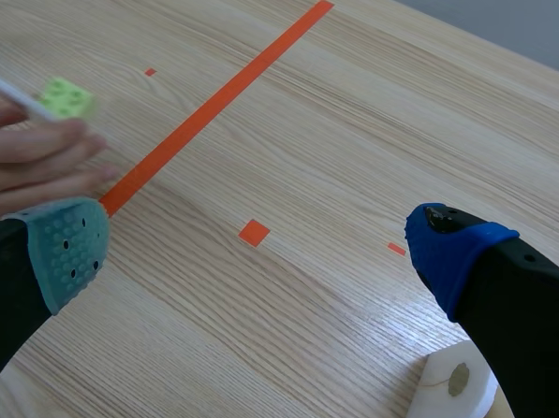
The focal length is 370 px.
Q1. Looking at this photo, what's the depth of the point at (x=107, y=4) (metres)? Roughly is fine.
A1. Approx. 0.44 metres

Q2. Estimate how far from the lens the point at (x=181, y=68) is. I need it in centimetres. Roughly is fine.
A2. Approx. 39 centimetres

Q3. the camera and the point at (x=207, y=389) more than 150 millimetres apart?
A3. Yes

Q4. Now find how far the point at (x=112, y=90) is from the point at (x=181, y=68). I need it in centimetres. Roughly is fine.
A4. Approx. 7 centimetres

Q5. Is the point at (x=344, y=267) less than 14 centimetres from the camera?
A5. No

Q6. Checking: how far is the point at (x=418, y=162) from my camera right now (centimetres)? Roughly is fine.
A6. Approx. 35 centimetres

